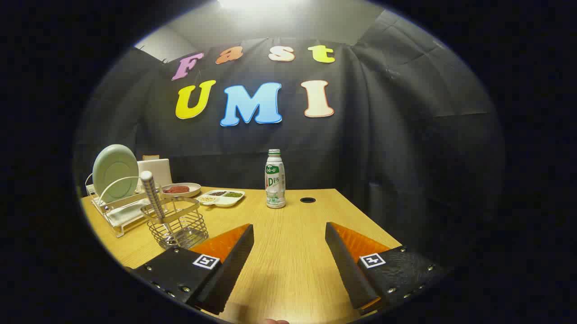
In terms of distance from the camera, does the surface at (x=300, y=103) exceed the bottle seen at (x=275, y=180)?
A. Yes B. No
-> A. Yes
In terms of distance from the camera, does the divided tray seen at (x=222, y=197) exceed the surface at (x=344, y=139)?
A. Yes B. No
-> B. No
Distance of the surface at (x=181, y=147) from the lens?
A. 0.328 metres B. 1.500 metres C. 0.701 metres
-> C. 0.701 metres
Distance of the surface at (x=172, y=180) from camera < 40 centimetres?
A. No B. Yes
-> A. No
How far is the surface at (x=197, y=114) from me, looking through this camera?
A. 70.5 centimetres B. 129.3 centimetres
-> A. 70.5 centimetres
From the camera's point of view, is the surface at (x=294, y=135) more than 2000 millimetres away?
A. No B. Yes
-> A. No
